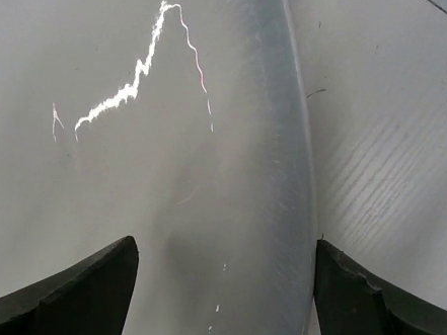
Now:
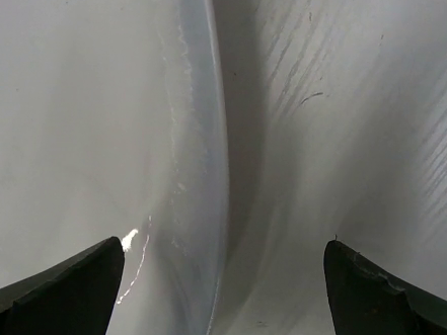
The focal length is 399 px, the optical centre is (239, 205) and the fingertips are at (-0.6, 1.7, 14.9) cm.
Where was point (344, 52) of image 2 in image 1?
[345, 56]
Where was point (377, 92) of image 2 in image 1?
[371, 92]
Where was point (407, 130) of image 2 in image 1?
[394, 126]
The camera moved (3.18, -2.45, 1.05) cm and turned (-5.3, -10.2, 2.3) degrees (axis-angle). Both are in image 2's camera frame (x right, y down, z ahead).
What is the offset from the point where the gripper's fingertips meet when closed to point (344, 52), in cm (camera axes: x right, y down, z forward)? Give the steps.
In image 1: (345, 56)
Lens distortion: small
Corrected for the turn = (345, 56) rotated by (5.3, 10.2, -2.3) degrees = (425, -6)
Shift in x = 425 − 344 = 81 px
Pixels from centre = 425 − 239 = 186 px
Depth = (focal length × move right − pixels from centre × move ahead) ÷ shift = (399 × 3.18 − 186 × 1.05) ÷ 81 = (1268.82 − 195.3) ÷ 81 = 1073.52 ÷ 81 = 13.3 cm
Right of the camera = (x − centre x) × depth ÷ focal length = (344 − 239) × 13.3 ÷ 399 = 3.5 cm
Down from the camera = (y − centre y) × depth ÷ focal length = (52 − 205) × 13.3 ÷ 399 = -5.1 cm
Offset = (right, down, depth) − fingertips = (3.5, -5.1, 13.3) − (-0.6, 1.7, 14.9) = (4.1, -6.8, -1.6) cm
Between the fingers? no
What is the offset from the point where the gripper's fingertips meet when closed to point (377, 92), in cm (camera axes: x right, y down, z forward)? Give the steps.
In image 1: (371, 92)
Lens distortion: small
Corrected for the turn = (371, 92) rotated by (5.3, 10.2, -2.3) degrees = (456, 32)
Shift in x = 456 − 377 = 79 px
Pixels from centre = 456 − 239 = 217 px
Depth = (focal length × move right − pixels from centre × move ahead) ÷ shift = (399 × 3.18 − 217 × 1.05) ÷ 79 = (1268.82 − 227.85) ÷ 79 = 1040.97 ÷ 79 = 13.2 cm
Right of the camera = (x − centre x) × depth ÷ focal length = (377 − 239) × 13.2 ÷ 399 = 4.6 cm
Down from the camera = (y − centre y) × depth ÷ focal length = (92 − 205) × 13.2 ÷ 399 = -3.7 cm
Offset = (right, down, depth) − fingertips = (4.6, -3.7, 13.2) − (-0.6, 1.7, 14.9) = (5.2, -5.4, -1.7) cm
Between the fingers? no
